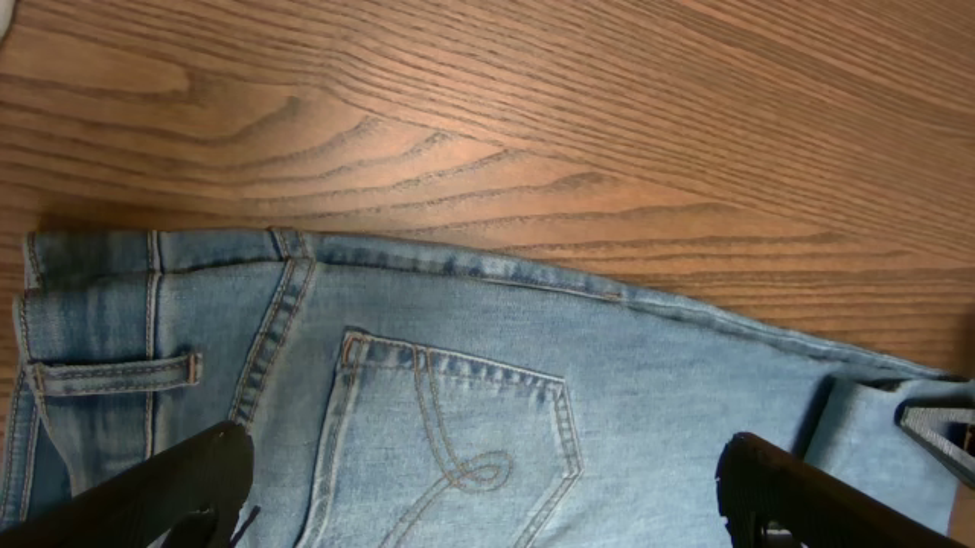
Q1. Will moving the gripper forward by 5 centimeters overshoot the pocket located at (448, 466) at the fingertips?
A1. No.

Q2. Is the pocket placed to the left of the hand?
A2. Yes.

